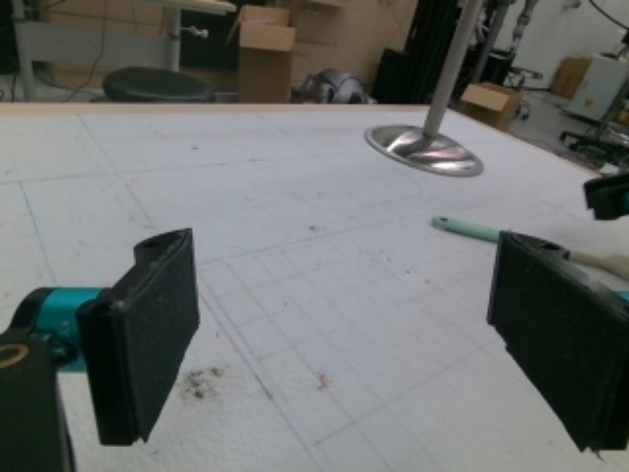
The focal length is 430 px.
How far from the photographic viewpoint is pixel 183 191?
1.037ft

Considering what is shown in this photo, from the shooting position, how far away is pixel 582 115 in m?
3.52

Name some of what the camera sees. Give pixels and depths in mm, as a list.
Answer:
- spatula (476, 231): 355 mm

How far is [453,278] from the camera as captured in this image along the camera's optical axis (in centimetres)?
29.6

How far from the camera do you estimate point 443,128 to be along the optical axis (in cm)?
64.2

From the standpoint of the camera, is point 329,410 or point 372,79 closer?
point 329,410

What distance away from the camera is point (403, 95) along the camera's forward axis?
2.64 metres

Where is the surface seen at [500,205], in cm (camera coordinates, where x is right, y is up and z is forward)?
(18.4, 3.0, 42.8)

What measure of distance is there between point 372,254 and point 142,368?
0.24 meters

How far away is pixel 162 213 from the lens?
0.29 meters

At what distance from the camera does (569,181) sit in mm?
544

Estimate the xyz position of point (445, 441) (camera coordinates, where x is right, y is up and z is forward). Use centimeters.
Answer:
(5.6, -8.8, 18.4)

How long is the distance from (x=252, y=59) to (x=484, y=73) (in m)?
2.19

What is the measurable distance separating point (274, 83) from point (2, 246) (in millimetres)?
2080

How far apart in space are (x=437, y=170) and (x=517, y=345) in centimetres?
39.7

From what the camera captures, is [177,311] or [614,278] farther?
[614,278]

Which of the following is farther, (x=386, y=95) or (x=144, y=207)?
(x=386, y=95)

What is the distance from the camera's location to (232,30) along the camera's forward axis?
2.19 m
